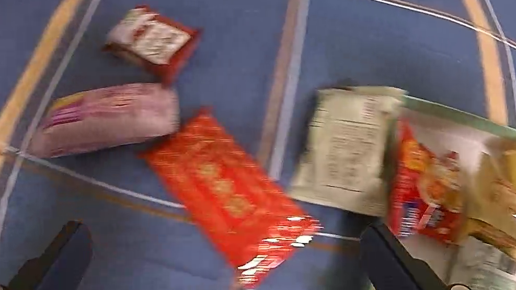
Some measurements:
Input: If your eyes travel up the frame, which of the pale green-white packet at column 345, row 150 or the small dark-red packet at column 152, row 41 is the final one they meet?
Output: The small dark-red packet.
Input: Shifting the pale green-white packet at column 345, row 150 which way, left or right in the camera view, would widen the horizontal gap between it and the pink packet at column 104, row 119?
Output: Right.
Input: Trimming the image from the top edge downward, which of the flat red packet at column 231, row 193 or the pink packet at column 104, row 119 stays visible longer?
Output: The flat red packet.
Input: Trimming one side off the image so that the pink packet at column 104, row 119 stays in, which side goes, the left or right?
Output: Right.
Input: If the frame were rotated by two half-turns, where would the pale green-white packet at column 345, row 150 sit relative to the flat red packet at column 231, row 193, left or right?
Output: Right.
